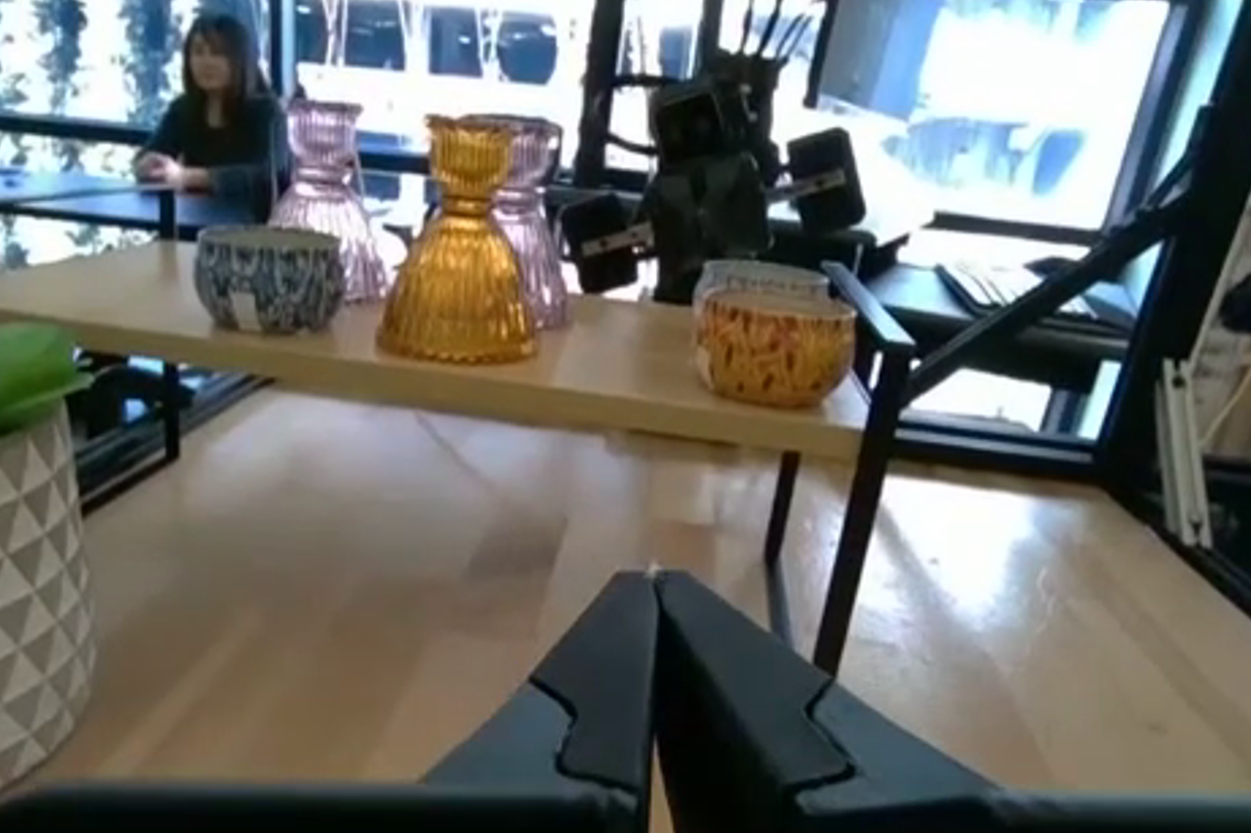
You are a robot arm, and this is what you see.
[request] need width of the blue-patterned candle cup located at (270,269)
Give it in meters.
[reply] 0.058
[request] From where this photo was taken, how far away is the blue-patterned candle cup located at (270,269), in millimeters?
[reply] 351
